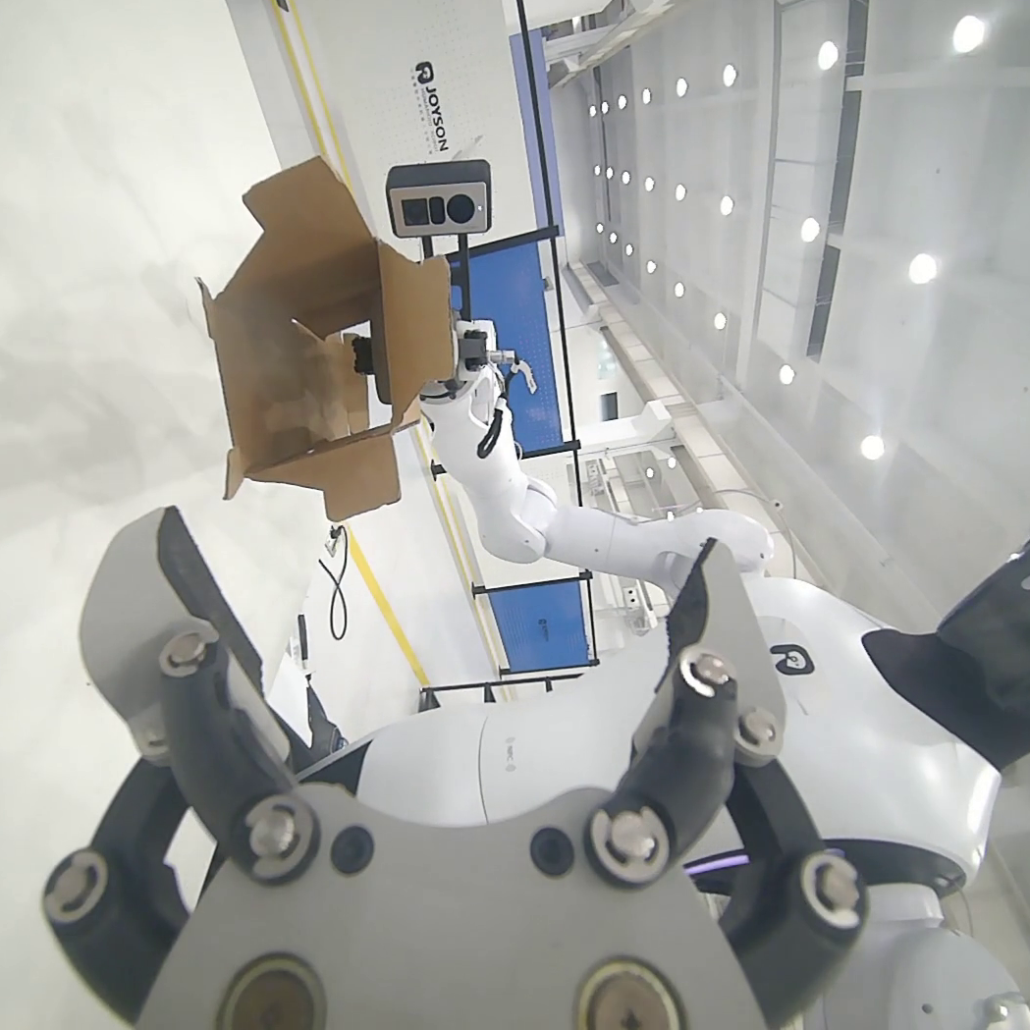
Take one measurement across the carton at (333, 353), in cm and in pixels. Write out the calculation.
Physical span ≈ 13.0 cm
Endpoints: (309, 160), (353, 513)
Span in pixels = √((353 − 309)² + (513 − 160)²) = 356 px
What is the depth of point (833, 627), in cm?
42.8
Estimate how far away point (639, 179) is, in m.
5.764
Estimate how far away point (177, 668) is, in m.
0.077
